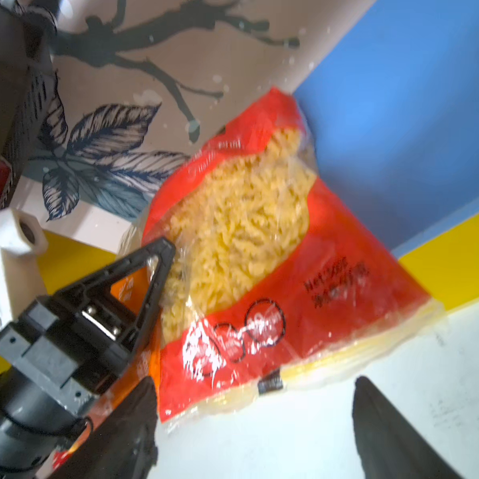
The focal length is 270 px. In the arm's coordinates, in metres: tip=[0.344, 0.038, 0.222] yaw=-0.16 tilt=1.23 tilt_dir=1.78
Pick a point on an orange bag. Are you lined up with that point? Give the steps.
Orange bag: at (332, 291)
Spot straight below the gripper: (439, 414)
Offset right in the picture ≈ 0.022 m (as if seen from straight overhead; perspective puts the point's pixel left of the landing spot)
Offset up in the picture ≈ 0.037 m
Picture right, in the arm's axes = (cos(yaw), sin(yaw)) = (cos(-0.16), sin(-0.16)) = (0.987, -0.159)
Picture up, in the arm's axes = (-sin(yaw), cos(yaw)) = (0.159, 0.987)
Move = offset right × picture right + offset up × picture up = 0.022 × (0.987, -0.159) + 0.037 × (0.159, 0.987) = (0.028, 0.033) m
Goal = tip + move = (0.344, 0.038) + (0.028, 0.033) = (0.372, 0.071) m
Distance to move = √(0.028² + 0.033²) = 0.043 m
Lined up (within 0.02 m)? 0.043 ≥ 0.02, so no
